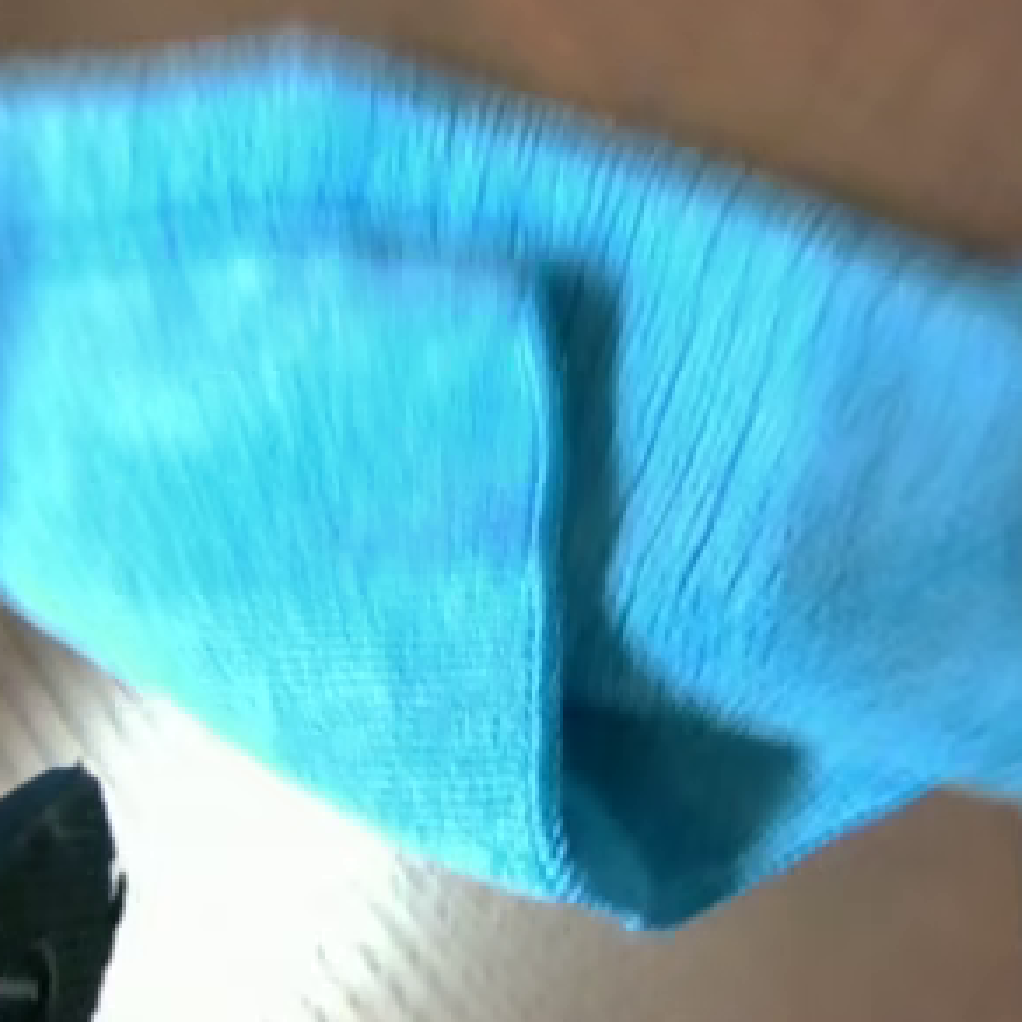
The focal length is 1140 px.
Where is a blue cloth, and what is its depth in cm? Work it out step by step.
Position in the image: (659, 516)
Edge pixels: (510, 882), (642, 138)
Size in the image = sqrt((642 - 510)^2 + (882 - 138)^2) = 756 px
Real size ≈ 12.8 cm
Depth = focal length * real size / size in the image = 1140 * 12.8 / 756 = 19.3 cm
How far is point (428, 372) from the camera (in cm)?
19.0
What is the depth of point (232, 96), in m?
0.214
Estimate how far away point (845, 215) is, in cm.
19.5
